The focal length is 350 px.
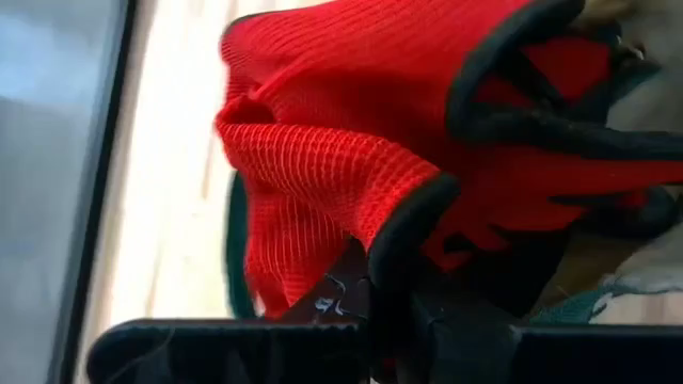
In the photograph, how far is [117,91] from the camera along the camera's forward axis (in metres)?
0.410

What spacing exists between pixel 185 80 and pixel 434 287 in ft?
1.279

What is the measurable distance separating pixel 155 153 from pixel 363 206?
1.208ft

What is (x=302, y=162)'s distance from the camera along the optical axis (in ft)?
0.316

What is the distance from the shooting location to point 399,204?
0.270 feet

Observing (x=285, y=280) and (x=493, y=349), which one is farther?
(x=285, y=280)

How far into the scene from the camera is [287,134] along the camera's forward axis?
9.9 cm

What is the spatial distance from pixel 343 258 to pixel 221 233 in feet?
0.947

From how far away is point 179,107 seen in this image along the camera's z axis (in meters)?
0.377

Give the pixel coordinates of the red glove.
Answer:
(352, 139)

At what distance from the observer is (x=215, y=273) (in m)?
0.347

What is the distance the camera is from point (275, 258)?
113 millimetres

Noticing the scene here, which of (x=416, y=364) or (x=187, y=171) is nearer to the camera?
(x=416, y=364)

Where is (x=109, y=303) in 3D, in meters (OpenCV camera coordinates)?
(-0.272, 0.127, 0.397)

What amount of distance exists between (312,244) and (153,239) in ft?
1.102

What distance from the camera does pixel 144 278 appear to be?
0.379m

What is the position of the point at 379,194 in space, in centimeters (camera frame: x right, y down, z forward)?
(0.9, 0.0, 8.6)

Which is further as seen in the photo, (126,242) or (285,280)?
(126,242)
